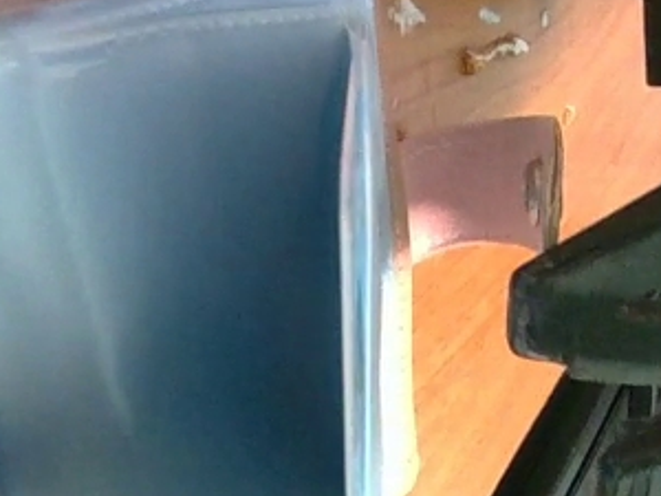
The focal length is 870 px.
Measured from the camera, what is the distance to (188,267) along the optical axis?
0.330 ft

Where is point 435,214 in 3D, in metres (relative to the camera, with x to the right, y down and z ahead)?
(0.016, -0.005, 0.137)

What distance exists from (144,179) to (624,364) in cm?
8.0

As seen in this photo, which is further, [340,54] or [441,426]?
[441,426]

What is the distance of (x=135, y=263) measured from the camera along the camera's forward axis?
9.4 cm

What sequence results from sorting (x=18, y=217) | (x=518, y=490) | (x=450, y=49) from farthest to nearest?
(x=518, y=490) → (x=450, y=49) → (x=18, y=217)

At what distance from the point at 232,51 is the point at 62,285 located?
0.110 ft

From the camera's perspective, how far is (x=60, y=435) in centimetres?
9.0

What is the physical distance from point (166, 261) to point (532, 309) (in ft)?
0.18

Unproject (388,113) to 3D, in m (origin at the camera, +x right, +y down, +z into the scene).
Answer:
(0.010, -0.022, 0.145)

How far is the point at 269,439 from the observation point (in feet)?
0.38

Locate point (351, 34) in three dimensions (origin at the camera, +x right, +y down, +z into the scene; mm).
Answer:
(3, -28, 116)

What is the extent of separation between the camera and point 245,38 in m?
0.10

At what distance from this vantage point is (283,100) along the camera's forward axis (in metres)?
0.11

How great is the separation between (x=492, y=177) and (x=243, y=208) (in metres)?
0.05

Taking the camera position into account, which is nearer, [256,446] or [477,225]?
[256,446]

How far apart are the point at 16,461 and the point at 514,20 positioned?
0.459 feet

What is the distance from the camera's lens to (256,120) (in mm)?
105

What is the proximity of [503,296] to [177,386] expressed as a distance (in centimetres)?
11.6

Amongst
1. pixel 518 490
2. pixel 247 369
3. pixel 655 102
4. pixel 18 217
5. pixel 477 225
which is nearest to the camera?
pixel 18 217

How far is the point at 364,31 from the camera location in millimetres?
119

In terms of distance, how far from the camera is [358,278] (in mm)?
119
